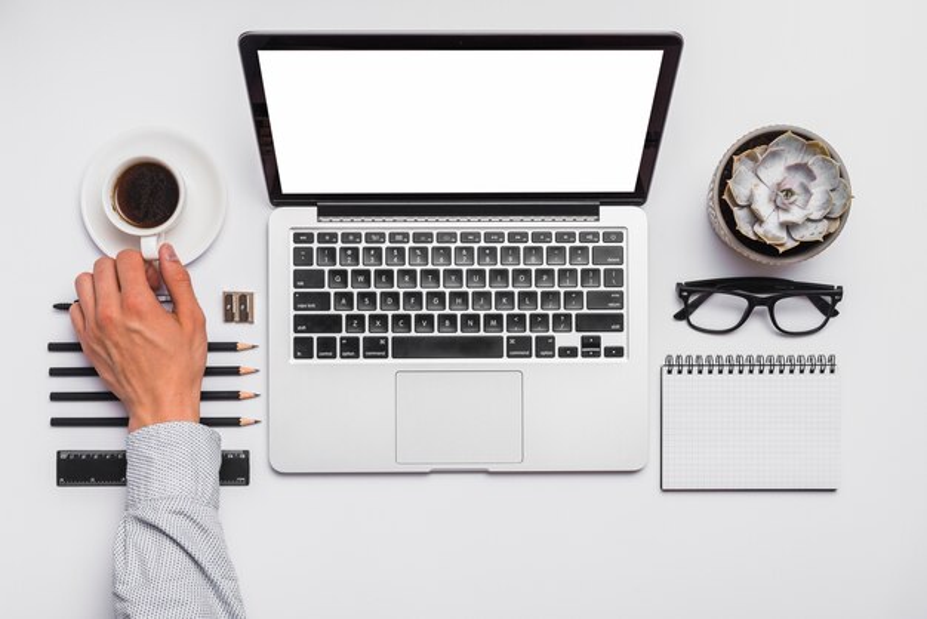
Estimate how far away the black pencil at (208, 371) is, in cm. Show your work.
Opposite edges: (48, 372), (258, 370)
True size across the line of sight ≈ 25.8 cm
Size in pixels = sqrt((258 - 48)^2 + (372 - 370)^2) = 210 px
Focal length ≈ 650 px
Depth = focal length * true size / size in pixels = 650 * 25.8 / 210 = 79.9 cm
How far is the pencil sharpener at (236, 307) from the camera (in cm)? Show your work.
Opposite edges: (238, 291), (238, 324)
True size across the line of sight ≈ 4.0 cm
Size in pixels = 324 - 291 = 33 px
Depth = focal length * true size / size in pixels = 650 * 4.0 / 33 = 78.8 cm
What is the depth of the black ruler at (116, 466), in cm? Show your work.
Opposite edges: (55, 468), (249, 468)
True size across the line of sight ≈ 23.9 cm
Size in pixels = 249 - 55 = 194 px
Depth = focal length * true size / size in pixels = 650 * 23.9 / 194 = 80.1 cm
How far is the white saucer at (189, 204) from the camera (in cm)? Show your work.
Opposite edges: (79, 197), (225, 197)
True size across the line of sight ≈ 17.7 cm
Size in pixels = 225 - 79 = 146 px
Depth = focal length * true size / size in pixels = 650 * 17.7 / 146 = 78.8 cm
